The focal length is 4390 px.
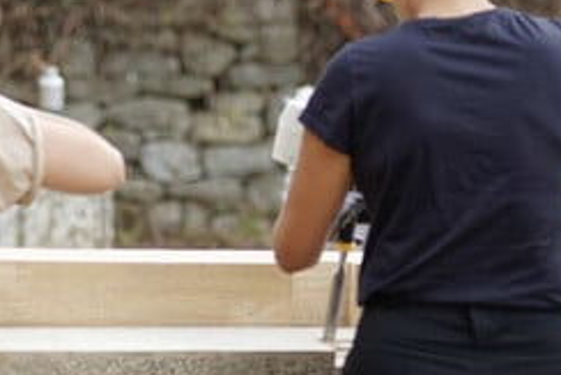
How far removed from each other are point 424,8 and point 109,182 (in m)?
0.51

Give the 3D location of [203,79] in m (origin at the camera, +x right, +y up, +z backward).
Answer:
(-0.43, 0.61, -24.76)

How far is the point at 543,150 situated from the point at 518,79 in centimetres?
11

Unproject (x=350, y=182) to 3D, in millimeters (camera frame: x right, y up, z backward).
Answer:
(99, 7, -6192)

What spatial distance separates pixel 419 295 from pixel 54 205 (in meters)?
17.3

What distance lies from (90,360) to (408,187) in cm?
80

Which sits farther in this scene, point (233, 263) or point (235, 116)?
point (235, 116)

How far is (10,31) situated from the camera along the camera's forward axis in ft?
79.7

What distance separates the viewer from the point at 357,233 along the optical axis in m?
6.89

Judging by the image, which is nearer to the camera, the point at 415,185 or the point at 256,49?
the point at 415,185

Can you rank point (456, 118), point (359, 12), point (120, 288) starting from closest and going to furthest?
1. point (456, 118)
2. point (120, 288)
3. point (359, 12)

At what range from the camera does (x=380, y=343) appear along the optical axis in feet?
19.5

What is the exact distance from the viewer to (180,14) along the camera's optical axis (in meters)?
24.6

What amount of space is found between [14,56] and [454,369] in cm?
1861

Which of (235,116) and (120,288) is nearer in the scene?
(120,288)

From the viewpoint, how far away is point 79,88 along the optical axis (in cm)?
2461

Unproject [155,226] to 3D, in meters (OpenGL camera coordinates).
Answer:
(-0.70, -0.22, -24.63)

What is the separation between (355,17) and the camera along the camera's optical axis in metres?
24.6

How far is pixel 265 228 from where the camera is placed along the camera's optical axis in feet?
81.6

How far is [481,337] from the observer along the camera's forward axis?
588 cm

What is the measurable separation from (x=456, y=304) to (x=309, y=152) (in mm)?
295

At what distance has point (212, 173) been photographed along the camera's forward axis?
972 inches

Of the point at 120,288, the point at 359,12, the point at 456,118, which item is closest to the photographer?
the point at 456,118
